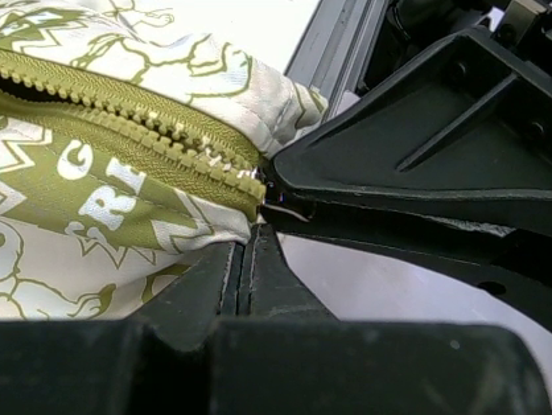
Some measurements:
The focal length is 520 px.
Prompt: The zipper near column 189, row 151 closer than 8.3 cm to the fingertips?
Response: Yep.

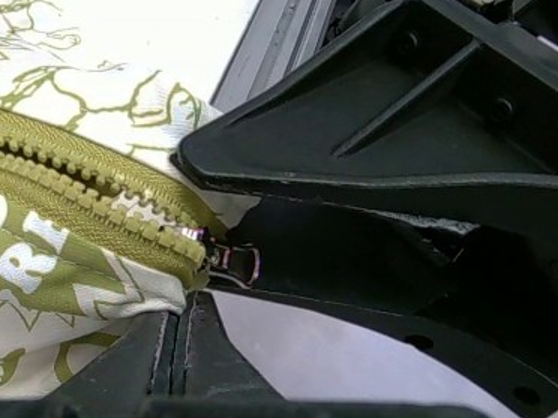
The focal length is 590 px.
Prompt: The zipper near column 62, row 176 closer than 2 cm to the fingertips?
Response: Nope.

